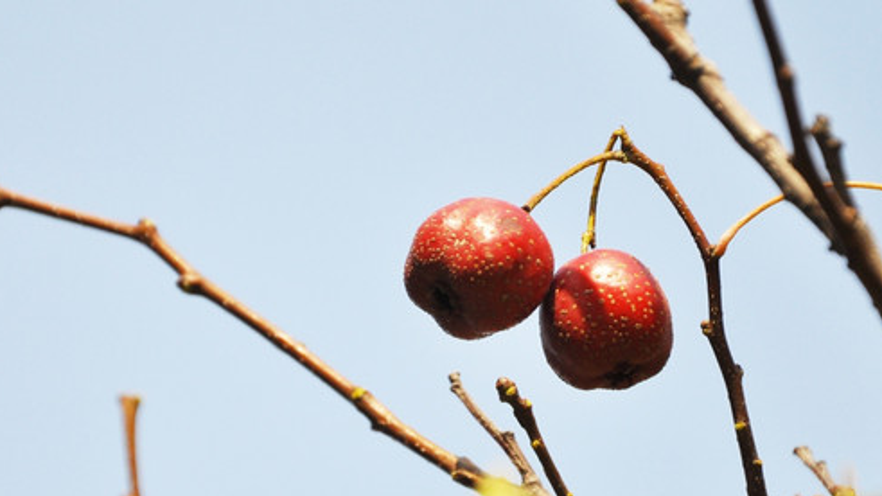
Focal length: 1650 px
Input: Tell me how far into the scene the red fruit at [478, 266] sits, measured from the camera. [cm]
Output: 23.7 cm
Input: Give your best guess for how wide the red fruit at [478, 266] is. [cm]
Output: 2.2 cm
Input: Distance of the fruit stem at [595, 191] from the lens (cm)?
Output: 23.5 cm
